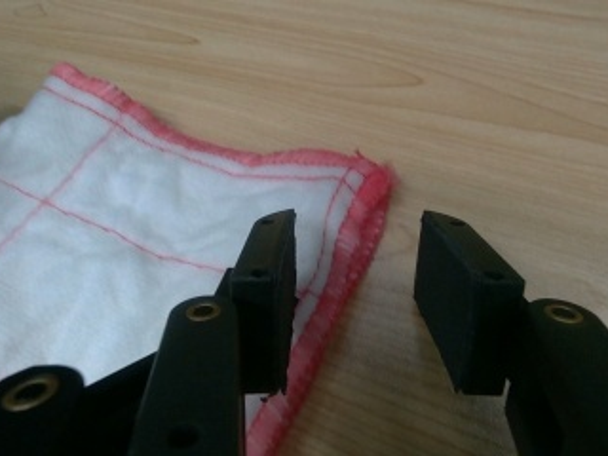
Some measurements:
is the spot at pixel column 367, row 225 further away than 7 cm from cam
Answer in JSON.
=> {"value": true}
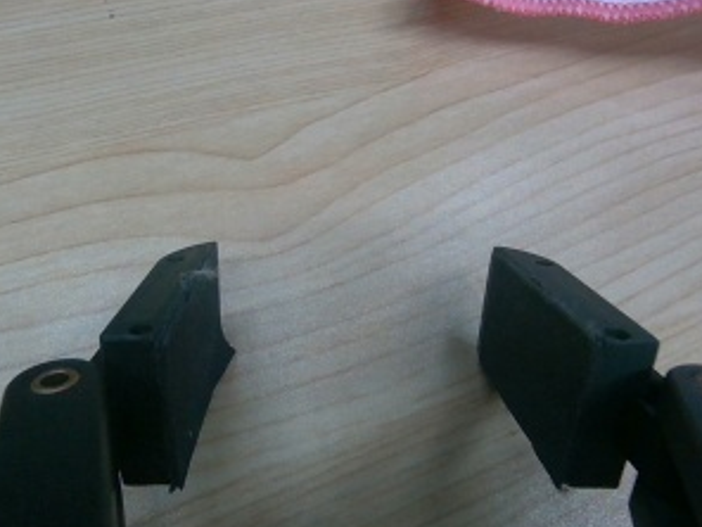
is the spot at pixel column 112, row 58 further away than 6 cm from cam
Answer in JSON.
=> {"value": true}
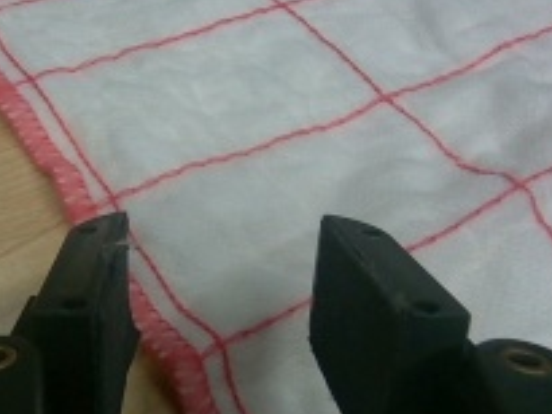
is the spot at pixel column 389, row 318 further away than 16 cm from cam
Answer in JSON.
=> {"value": false}
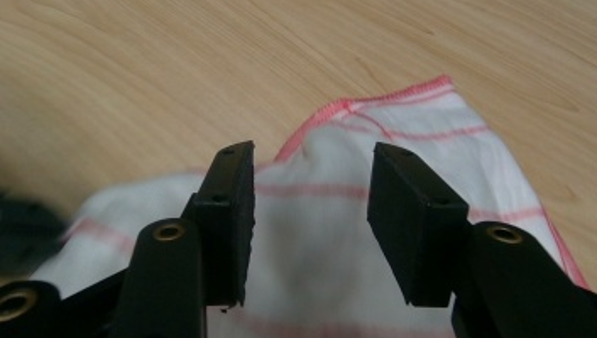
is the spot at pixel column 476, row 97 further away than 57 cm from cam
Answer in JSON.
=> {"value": false}
